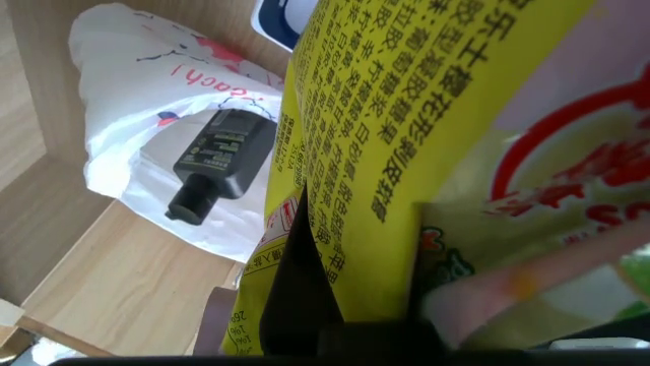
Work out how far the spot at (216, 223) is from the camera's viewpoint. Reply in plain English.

The estimated depth of the spot at (216, 223) from the camera is 40.1 cm.

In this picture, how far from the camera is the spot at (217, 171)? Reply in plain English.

From the viewpoint of this photo, the spot at (217, 171) is 28.8 cm away.

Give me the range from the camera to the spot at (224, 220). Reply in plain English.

The spot at (224, 220) has a depth from the camera of 40.5 cm.

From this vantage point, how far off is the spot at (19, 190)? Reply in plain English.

The estimated depth of the spot at (19, 190) from the camera is 56.3 cm.

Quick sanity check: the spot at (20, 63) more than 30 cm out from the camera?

Yes

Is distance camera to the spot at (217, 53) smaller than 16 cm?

No

